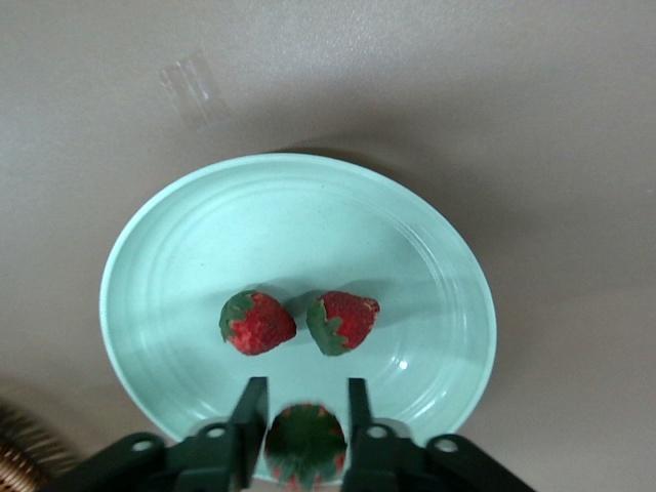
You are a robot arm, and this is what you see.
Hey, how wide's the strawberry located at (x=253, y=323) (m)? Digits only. 0.032
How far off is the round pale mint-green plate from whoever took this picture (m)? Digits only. 0.193
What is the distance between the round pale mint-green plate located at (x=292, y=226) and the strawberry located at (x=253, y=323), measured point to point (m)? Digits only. 0.050
